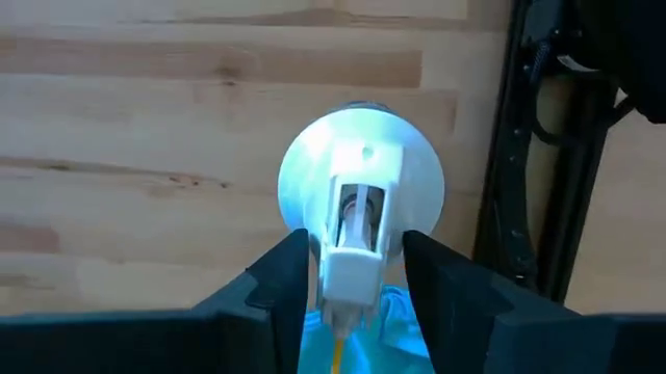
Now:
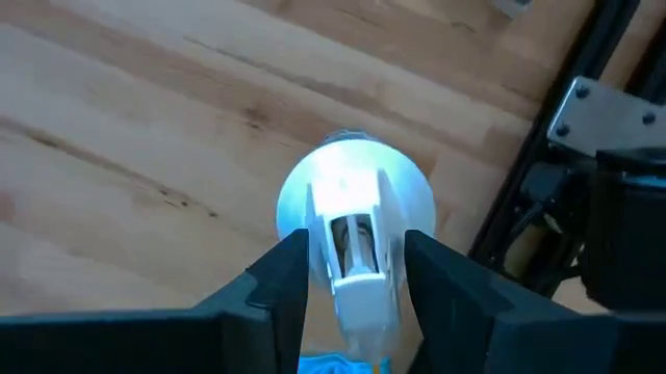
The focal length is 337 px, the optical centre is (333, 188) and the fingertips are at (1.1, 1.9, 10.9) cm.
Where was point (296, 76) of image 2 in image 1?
[252, 17]
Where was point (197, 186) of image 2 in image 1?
[198, 165]
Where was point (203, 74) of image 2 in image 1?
[165, 50]
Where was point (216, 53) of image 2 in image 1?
[169, 25]
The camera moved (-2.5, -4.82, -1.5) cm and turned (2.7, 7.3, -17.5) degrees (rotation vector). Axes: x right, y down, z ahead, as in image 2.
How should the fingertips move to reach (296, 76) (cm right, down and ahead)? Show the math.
In image 1: (252, 17)
Lens distortion: small
Without the rotation = (252, 17) rotated by (-2.7, -7.3, 17.5) degrees = (262, 9)
Disparity in y = 9 − 76 = -67 px
Pixels from centre = 9 − 188 = -179 px
Depth = (focal length × move down − pixels from centre × move ahead) ÷ disparity = (337 × (-4.82) − (-179) × (-1.5)) ÷ (-67) = (-1624.34 − 268.5) ÷ (-67) = -1892.84 ÷ (-67) = 28.3 cm
Right of the camera = (x − centre x) × depth ÷ focal length = (296 − 333) × 28.3 ÷ 337 = -3.1 cm
Down from the camera = (y − centre y) × depth ÷ focal length = (76 − 188) × 28.3 ÷ 337 = -9.4 cm
From the fingertips = (right, down, depth) − fingertips = (-3.1, -9.4, 28.3) − (1.1, 1.9, 10.9) = (-4.2, -11.3, 17.4) cm
Between the fingers? no
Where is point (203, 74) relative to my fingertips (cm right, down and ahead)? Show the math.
In image 1: (165, 50)
Lens distortion: small
Without the rotation = (165, 50) rotated by (-2.7, -7.3, 17.5) degrees = (164, 7)
Disparity in y = 7 − 74 = -67 px
Pixels from centre = 7 − 188 = -181 px
Depth = (focal length × move down − pixels from centre × move ahead) ÷ disparity = (337 × (-4.82) − (-181) × (-1.5)) ÷ (-67) = (-1624.34 − 271.5) ÷ (-67) = -1895.84 ÷ (-67) = 28.3 cm
Right of the camera = (x − centre x) × depth ÷ focal length = (203 − 333) × 28.3 ÷ 337 = -10.9 cm
Down from the camera = (y − centre y) × depth ÷ focal length = (74 − 188) × 28.3 ÷ 337 = -9.6 cm
From the fingertips = (right, down, depth) − fingertips = (-10.9, -9.6, 28.3) − (1.1, 1.9, 10.9) = (-12.0, -11.5, 17.4) cm
Between the fingers? no
